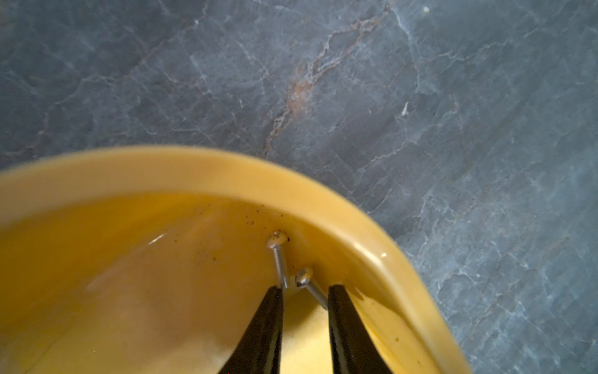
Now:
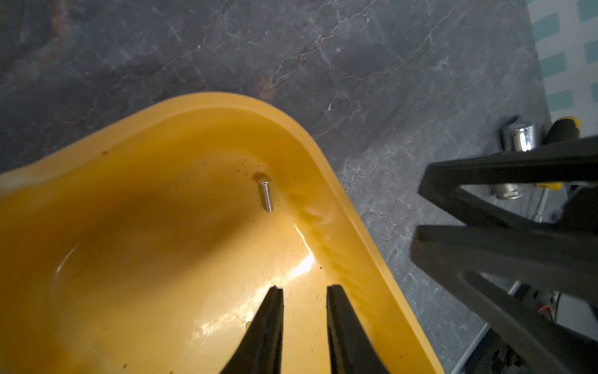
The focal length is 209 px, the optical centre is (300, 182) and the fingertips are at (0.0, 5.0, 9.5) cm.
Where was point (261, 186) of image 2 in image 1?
[275, 250]
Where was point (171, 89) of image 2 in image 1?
[154, 94]
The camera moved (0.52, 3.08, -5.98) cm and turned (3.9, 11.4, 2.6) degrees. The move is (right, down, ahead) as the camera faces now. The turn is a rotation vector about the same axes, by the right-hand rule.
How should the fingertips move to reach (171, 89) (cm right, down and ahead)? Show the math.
In image 1: (154, 94)
Lens distortion: small
With the camera's turn undone = (154, 94) rotated by (-3.9, -11.4, -2.6) degrees = (82, 105)
Disparity in x = 82 - 171 = -89 px
Pixels from centre = 82 - 300 = -218 px
Depth = (focal length × move right - pixels from centre × move ahead) / disparity = (209 × 0.52 - (-218) × (-5.98)) / (-89) = (108.68 - 1303.64) / (-89) = -1194.96 / (-89) = 13.4 cm
Right of the camera ≈ -8.3 cm
Down from the camera ≈ -5.6 cm
Offset = (right, down, depth) - fingertips = (-8.3, -5.6, 13.4) - (0.0, 5.0, 9.5) = (-8.3, -10.6, 3.9) cm
Between the fingers? no
